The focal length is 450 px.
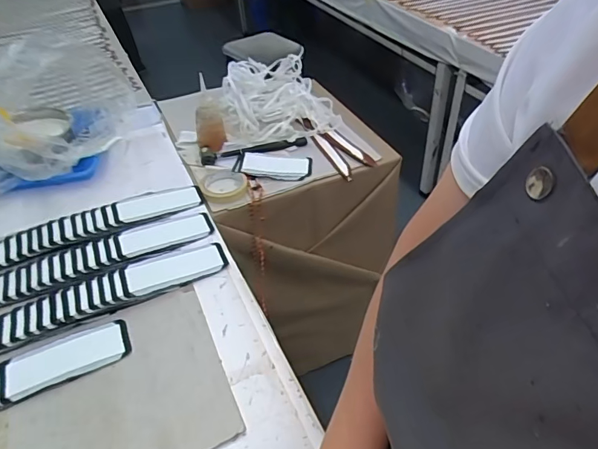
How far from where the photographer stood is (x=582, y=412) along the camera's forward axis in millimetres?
162

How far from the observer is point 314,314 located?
120.2 cm

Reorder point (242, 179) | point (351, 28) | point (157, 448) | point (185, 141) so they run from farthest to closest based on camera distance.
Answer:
point (351, 28)
point (185, 141)
point (242, 179)
point (157, 448)

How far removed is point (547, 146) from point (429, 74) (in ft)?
5.404

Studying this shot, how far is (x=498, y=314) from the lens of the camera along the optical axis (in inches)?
8.23

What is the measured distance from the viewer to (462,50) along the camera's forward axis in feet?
4.831

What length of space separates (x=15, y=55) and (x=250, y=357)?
831 millimetres

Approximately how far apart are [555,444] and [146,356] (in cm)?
58.0

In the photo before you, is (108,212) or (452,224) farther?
(108,212)

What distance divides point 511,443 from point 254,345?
482 millimetres

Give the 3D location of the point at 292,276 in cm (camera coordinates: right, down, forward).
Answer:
(-1.3, 12.3, 107.0)

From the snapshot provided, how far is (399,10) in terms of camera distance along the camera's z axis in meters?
1.697

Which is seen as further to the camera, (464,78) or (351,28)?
(351,28)

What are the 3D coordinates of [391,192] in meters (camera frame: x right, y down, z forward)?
(0.215, -0.073, 1.027)

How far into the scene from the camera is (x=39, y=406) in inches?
24.23

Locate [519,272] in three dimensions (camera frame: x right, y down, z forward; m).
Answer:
(0.102, 0.022, 0.201)

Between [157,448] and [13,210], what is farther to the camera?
[13,210]

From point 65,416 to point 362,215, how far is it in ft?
2.233

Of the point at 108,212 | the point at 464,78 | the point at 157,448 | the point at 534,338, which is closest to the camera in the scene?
the point at 534,338

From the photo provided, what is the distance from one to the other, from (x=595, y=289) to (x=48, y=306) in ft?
2.467

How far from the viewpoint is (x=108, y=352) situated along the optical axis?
66.1 cm

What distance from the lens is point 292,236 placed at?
1002 millimetres

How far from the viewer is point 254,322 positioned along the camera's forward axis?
67.1 centimetres
